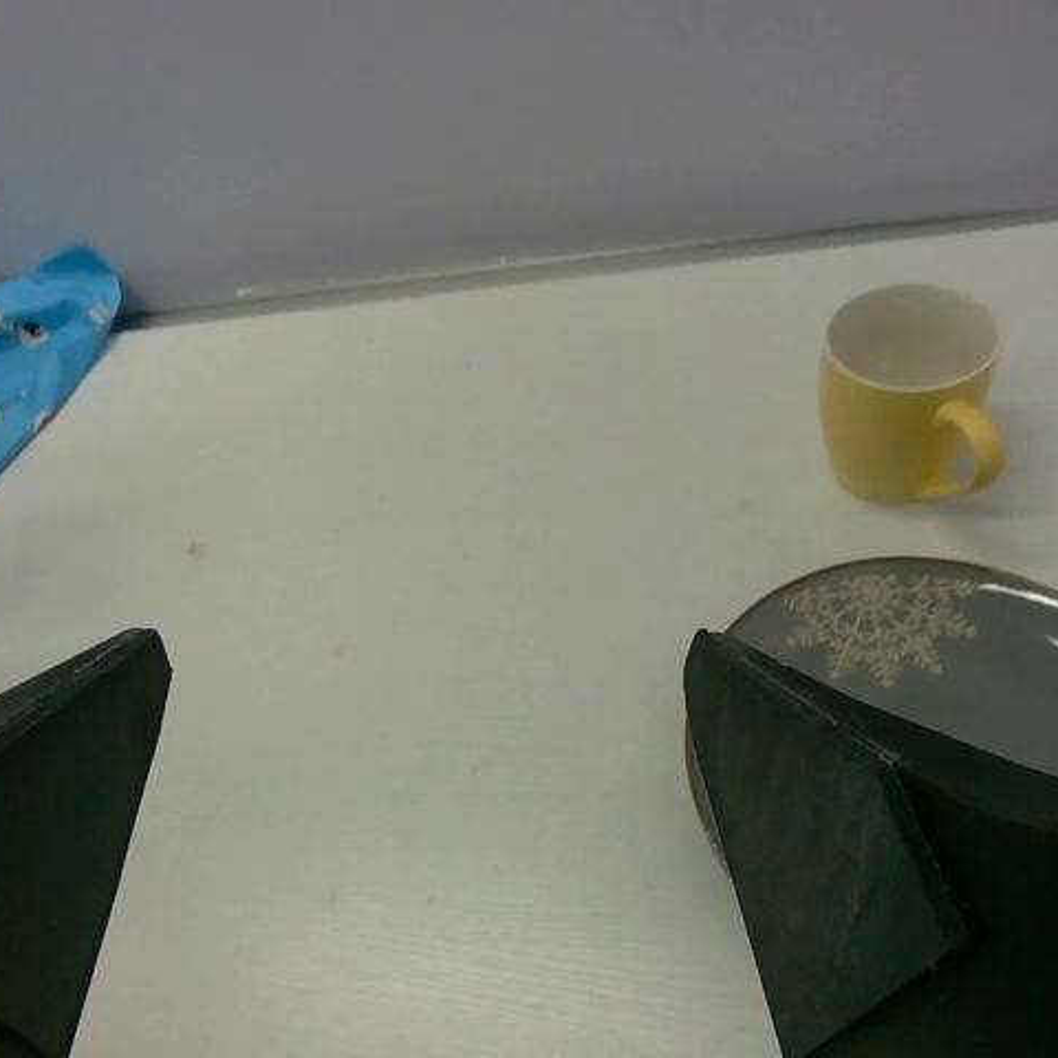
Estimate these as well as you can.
1. How far is the mug from where the picture was taken, in cm? Just the number. Write "missing" for anything that's not in the picture.
40.7
2. Find the depth of the plate near (957, 662). In cm, please. Just the number. Write "missing" for anything that's not in the picture.
41.6
